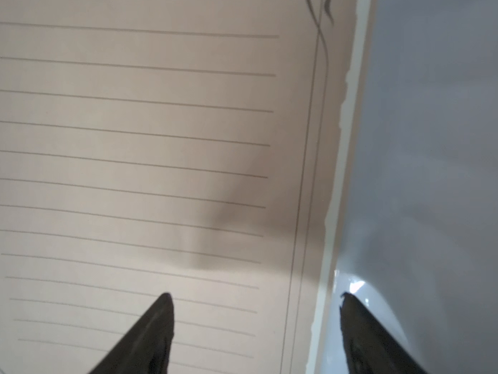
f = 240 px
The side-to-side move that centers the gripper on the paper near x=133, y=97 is 5.0 centimetres to the left.
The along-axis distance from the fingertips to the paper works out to 3.4 centimetres.
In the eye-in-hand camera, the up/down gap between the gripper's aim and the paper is 6.7 centimetres up.
